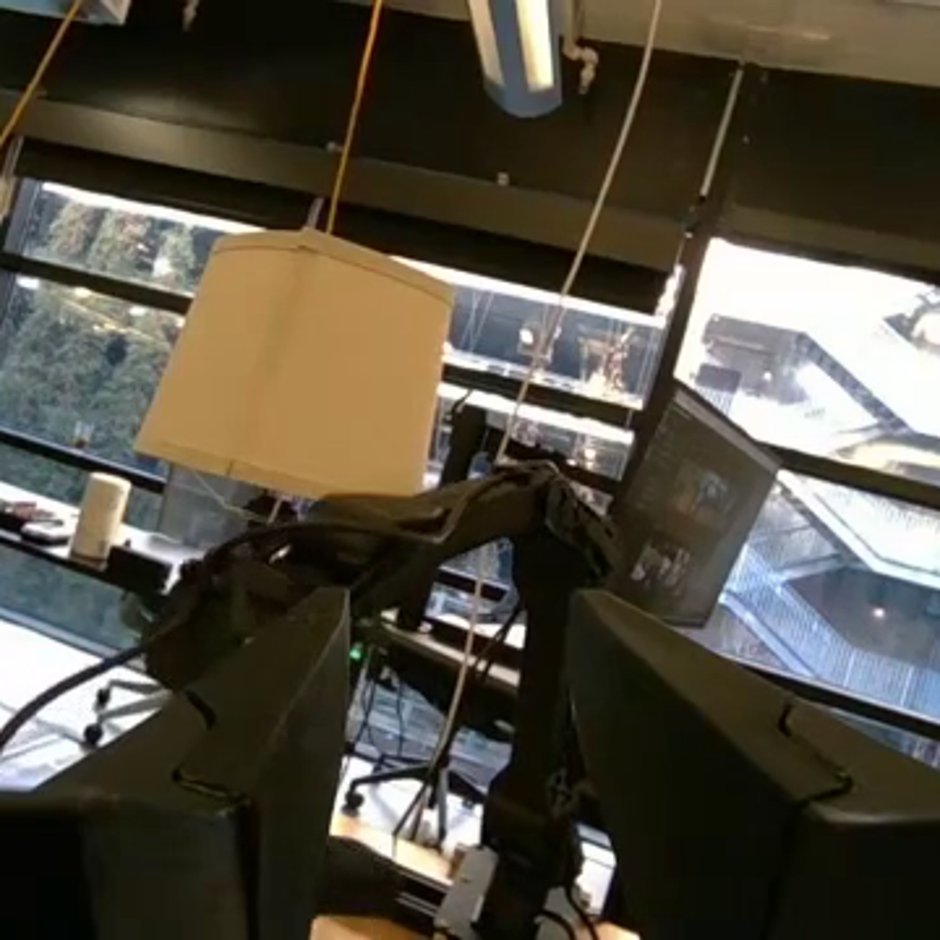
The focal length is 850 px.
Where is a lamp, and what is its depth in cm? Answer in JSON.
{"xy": [293, 406], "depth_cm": 65.0}
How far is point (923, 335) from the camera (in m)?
3.262
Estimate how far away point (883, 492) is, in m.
3.314
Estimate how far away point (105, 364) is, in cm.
408.3
